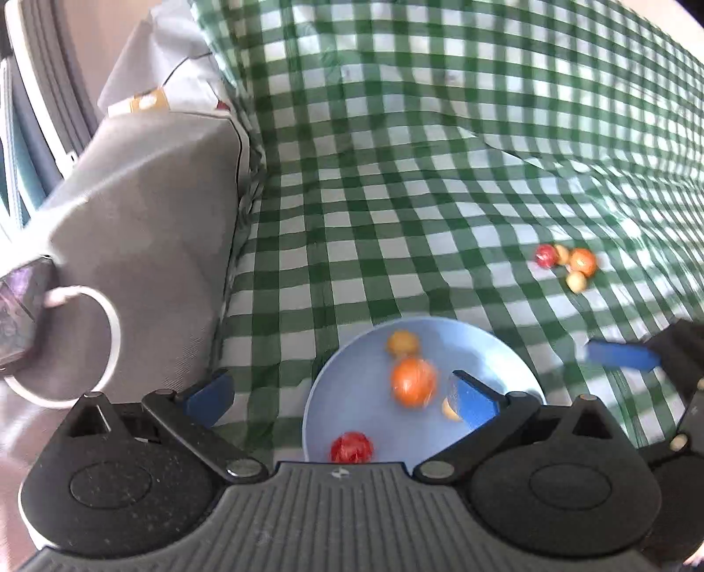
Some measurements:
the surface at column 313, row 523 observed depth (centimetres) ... 4.5
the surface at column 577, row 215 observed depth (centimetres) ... 40.9
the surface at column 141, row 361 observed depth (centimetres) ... 16.9
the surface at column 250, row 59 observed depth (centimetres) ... 39.8
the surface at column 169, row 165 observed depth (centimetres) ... 24.7
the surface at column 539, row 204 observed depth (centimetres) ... 42.7
